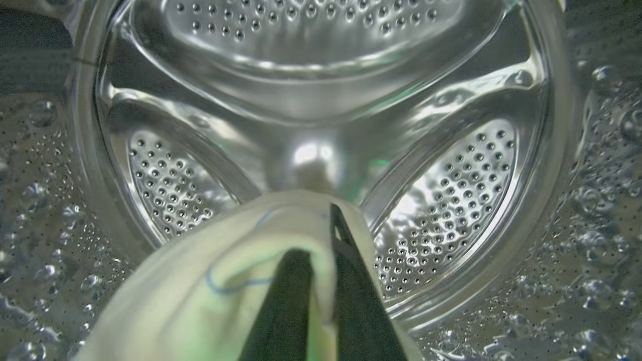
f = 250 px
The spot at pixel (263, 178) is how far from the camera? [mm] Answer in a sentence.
Relative to the camera, the spot at pixel (263, 178) sits at a depth of 297 mm.
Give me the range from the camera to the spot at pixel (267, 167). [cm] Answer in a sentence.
The spot at pixel (267, 167) is at a depth of 29.3 cm.
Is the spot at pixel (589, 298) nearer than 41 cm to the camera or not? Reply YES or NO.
YES
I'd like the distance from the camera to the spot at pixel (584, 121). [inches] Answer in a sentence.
The spot at pixel (584, 121) appears at a camera distance of 8.6 in.
